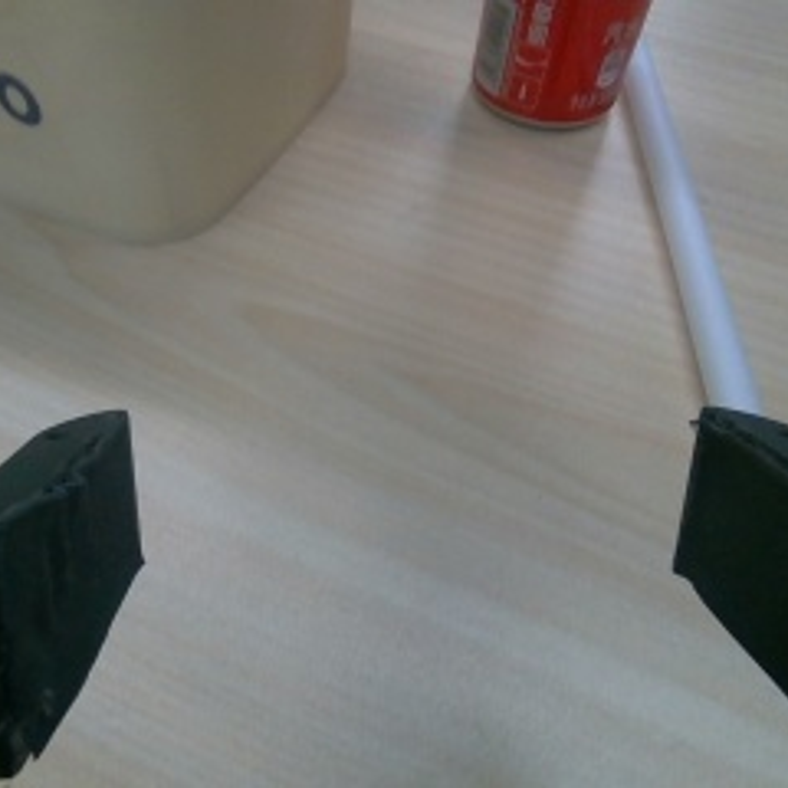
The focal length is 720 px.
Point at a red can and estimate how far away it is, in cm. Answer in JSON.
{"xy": [556, 47], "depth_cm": 24.2}
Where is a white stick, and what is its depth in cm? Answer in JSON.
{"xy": [730, 382], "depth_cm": 19.8}
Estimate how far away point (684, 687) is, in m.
0.154
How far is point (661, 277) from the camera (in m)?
0.226
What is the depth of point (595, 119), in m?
0.268
